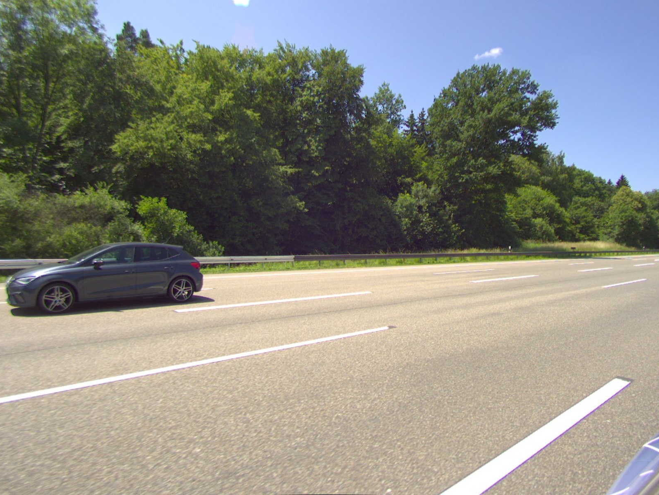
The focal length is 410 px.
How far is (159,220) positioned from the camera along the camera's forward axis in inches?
925

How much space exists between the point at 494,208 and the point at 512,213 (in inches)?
421

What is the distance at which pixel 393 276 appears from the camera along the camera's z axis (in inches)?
725

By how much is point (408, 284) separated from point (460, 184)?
1652 inches

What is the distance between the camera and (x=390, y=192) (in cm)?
5415

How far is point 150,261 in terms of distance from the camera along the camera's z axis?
10.9 metres

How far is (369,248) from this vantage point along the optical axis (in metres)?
40.8

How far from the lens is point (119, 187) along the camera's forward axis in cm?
2591

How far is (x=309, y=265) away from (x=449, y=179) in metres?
36.0

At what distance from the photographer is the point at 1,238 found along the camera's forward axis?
1893cm

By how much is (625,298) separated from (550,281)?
520 cm

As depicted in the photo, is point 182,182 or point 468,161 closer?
point 182,182

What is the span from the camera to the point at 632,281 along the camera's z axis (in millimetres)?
16581

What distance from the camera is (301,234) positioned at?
3926cm

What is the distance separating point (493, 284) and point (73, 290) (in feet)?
42.8

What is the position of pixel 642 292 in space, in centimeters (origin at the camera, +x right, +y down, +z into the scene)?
(983, 136, 1288)

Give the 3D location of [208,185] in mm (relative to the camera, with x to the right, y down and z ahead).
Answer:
(-9428, -4674, 31834)

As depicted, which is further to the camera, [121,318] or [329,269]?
[329,269]

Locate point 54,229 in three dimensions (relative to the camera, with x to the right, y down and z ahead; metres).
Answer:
(-13.59, -0.84, 20.21)

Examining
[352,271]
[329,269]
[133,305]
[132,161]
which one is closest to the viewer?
[133,305]

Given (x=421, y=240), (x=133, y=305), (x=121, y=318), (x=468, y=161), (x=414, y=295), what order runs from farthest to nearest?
(x=468, y=161) → (x=421, y=240) → (x=414, y=295) → (x=133, y=305) → (x=121, y=318)

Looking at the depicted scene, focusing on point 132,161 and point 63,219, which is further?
point 132,161

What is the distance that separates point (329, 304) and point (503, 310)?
3941 mm
